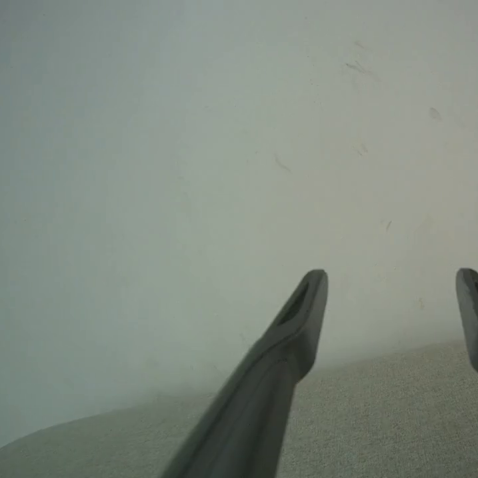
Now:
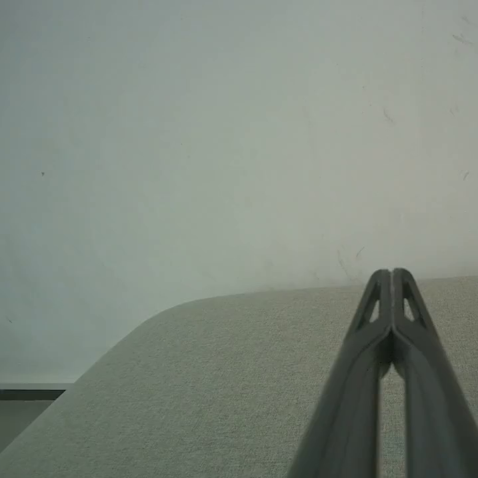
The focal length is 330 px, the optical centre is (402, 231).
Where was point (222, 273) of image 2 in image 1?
[89, 385]
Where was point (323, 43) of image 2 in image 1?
[186, 82]
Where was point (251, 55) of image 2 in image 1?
[94, 103]
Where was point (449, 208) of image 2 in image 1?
[374, 267]
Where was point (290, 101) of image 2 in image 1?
[150, 156]
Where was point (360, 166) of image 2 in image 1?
[253, 228]
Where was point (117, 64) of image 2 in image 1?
out of view
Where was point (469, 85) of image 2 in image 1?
[376, 121]
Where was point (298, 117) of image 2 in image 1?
[163, 174]
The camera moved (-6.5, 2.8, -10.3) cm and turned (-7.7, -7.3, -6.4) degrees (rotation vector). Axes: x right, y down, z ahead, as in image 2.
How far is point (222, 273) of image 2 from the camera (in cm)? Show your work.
Same point in image 1: (89, 385)
Lens distortion: too large to triangulate
Depth ≈ 65.5 cm
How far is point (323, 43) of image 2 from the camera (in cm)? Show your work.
Same point in image 1: (186, 82)
Lens distortion: too large to triangulate
Depth ≈ 47.8 cm
